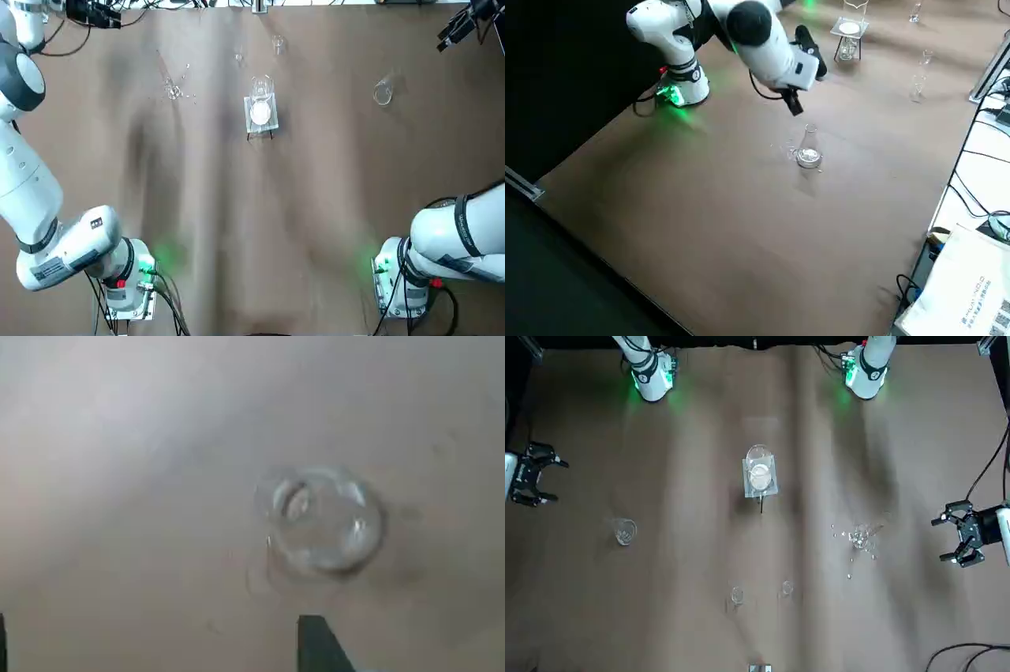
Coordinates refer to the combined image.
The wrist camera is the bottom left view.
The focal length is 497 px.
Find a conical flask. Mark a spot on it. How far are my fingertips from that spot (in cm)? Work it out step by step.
Where the fingertips would meet: pixel (156, 620), depth ≈ 15.6 cm
Conical flask: pixel (324, 518), depth ≈ 43.4 cm
Forward = object depth - fingertip depth = 43.4 - 15.6 = 27.8 cm
Right of the fingertips ≈ 13.2 cm
Down from the fingertips ≈ 0.8 cm
Straight-line distance = sqrt(forward^2 + right^2 + down^2) = sqrt(27.8^2 + 13.2^2 + 0.8^2) = 30.8 cm
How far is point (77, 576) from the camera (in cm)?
52.7
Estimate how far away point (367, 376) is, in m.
0.447
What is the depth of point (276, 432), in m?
0.471
